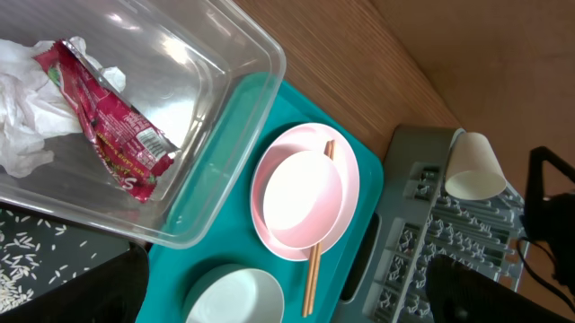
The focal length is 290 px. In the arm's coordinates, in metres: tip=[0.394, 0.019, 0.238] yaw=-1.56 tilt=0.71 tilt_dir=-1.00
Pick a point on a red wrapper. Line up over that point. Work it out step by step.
Red wrapper: at (130, 143)
Where the gripper would land: (150, 177)
Gap right in the picture: about -0.015 m
Gap up in the picture: about 0.032 m
Picture right, in the arm's axes = (cos(yaw), sin(yaw)) = (cos(-1.56), sin(-1.56)) = (0.011, -1.000)
Picture up, in the arm's axes = (-sin(yaw), cos(yaw)) = (1.000, 0.011)
Move = gap right * picture right + gap up * picture up = -0.015 * (0.011, -1.000) + 0.032 * (1.000, 0.011) = (0.032, 0.015) m
New position = tip + move = (0.394, 0.019) + (0.032, 0.015) = (0.426, 0.034) m
Length of the move = sqrt(0.032^2 + 0.015^2) = 0.035 m
Already lined up (within 0.02 m)? 0.035 >= 0.02, so no
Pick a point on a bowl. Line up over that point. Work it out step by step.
Bowl: at (304, 189)
Where the gripper would land: (150, 177)
Gap right in the picture: about 0.197 m
Gap up in the picture: about -0.036 m
Picture right, in the arm's axes = (cos(yaw), sin(yaw)) = (cos(-1.56), sin(-1.56)) = (0.011, -1.000)
Picture up, in the arm's axes = (-sin(yaw), cos(yaw)) = (1.000, 0.011)
Move = gap right * picture right + gap up * picture up = 0.197 * (0.011, -1.000) + (-0.036) * (1.000, 0.011) = (-0.034, -0.197) m
New position = tip + move = (0.394, 0.019) + (-0.034, -0.197) = (0.360, -0.178) m
Length of the move = sqrt((-0.034)^2 + (-0.197)^2) = 0.200 m
Already lined up (within 0.02 m)? 0.200 >= 0.02, so no
